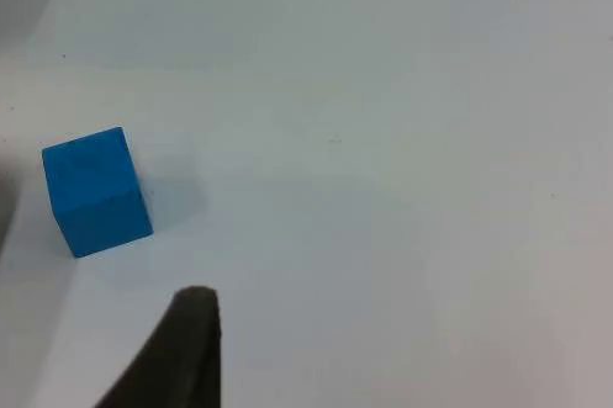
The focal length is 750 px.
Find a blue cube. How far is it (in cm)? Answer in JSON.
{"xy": [96, 192], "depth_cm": 41.7}
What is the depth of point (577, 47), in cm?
52.9
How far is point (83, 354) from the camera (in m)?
0.407
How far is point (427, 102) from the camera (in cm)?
50.5
